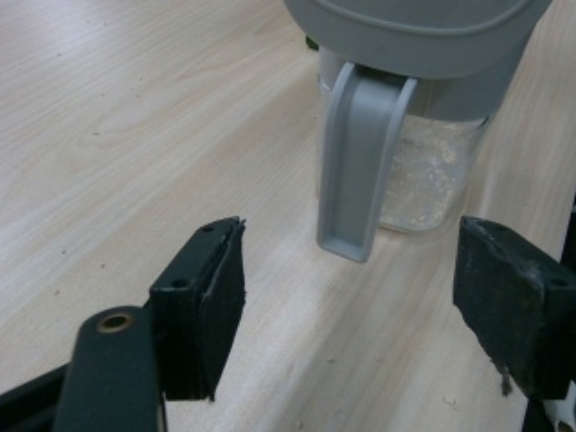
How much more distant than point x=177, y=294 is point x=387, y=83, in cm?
roughly 4.4 centimeters
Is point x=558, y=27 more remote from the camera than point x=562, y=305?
yes
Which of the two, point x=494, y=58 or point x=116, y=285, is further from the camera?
point x=116, y=285
